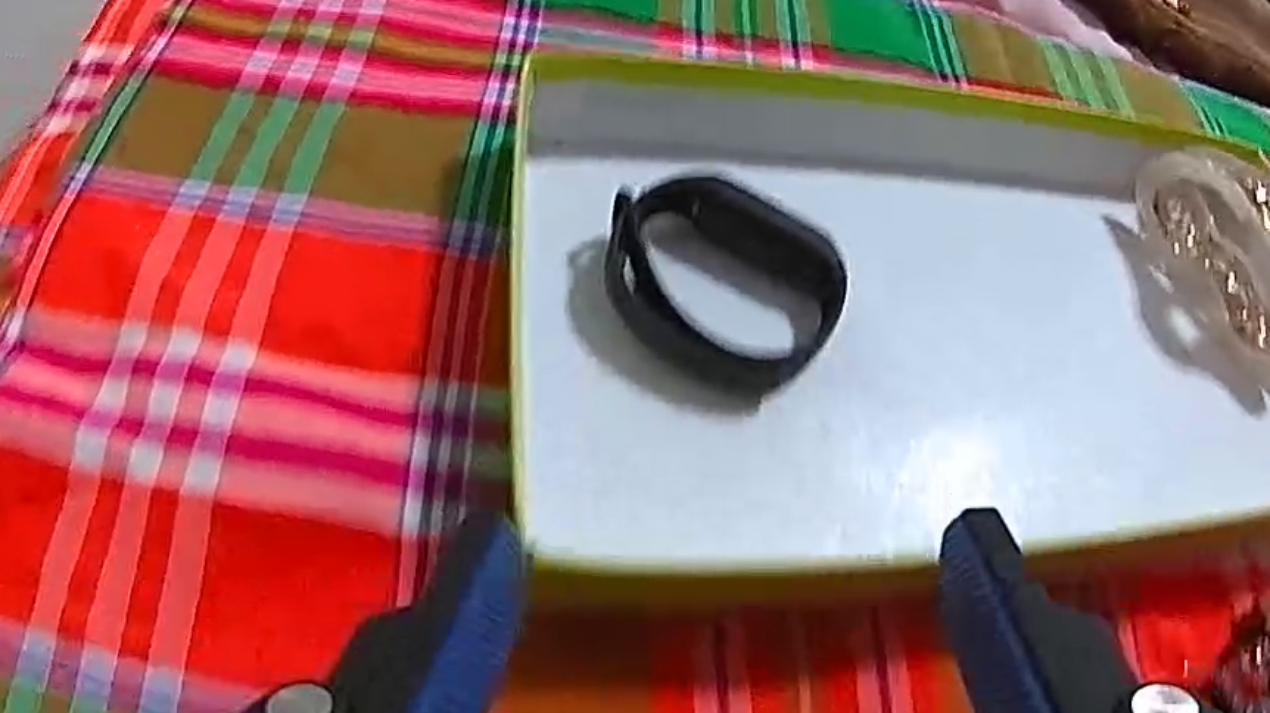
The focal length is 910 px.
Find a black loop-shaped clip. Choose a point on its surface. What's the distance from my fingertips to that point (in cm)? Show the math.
Where the fingertips would meet: at (724, 531), depth ≈ 13.1 cm
Black loop-shaped clip: at (719, 208), depth ≈ 25.0 cm
Forward = object depth - fingertip depth = 25.0 - 13.1 = 11.9 cm
Right of the fingertips ≈ -0.2 cm
Down from the fingertips ≈ -5.9 cm
Total distance = √(forward² + right² + down²) = √(11.9² + (-0.2)² + (-5.9)²) = 13.3 cm
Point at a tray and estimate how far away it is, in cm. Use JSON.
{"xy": [1005, 361], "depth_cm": 25.5}
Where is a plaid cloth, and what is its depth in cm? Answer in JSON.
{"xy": [204, 414], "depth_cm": 18.6}
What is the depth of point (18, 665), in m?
0.137
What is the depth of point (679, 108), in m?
0.272
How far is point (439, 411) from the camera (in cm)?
20.6
